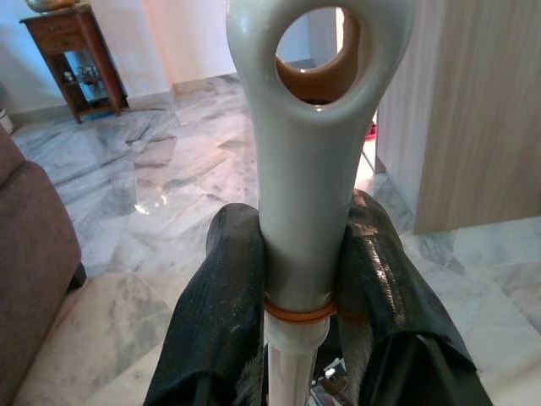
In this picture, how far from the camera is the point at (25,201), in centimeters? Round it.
86 cm

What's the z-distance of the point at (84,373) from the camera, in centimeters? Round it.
88 cm

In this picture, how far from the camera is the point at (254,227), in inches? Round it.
3 in

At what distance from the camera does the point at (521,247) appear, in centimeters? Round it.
99 cm

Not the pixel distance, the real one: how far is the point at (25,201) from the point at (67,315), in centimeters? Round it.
39 cm

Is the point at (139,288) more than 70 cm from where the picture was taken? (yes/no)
yes

